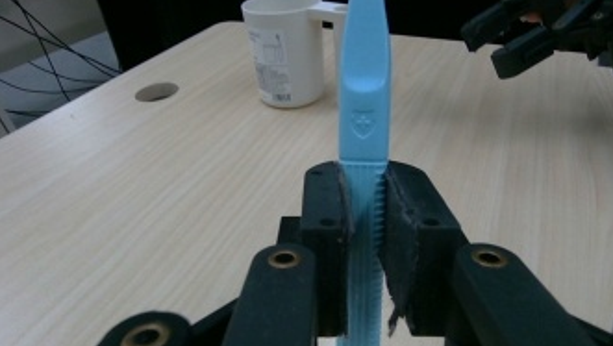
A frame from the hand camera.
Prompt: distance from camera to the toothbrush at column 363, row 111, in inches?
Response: roughly 3.2 in

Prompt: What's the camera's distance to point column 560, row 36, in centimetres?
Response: roughly 26.6 cm

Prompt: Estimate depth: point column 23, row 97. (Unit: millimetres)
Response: roughly 1792 mm

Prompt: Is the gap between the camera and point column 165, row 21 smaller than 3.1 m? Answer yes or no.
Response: yes

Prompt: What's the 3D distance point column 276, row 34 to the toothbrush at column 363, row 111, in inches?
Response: roughly 11.8 in

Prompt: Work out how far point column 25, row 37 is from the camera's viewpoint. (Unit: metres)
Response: roughly 1.362 m

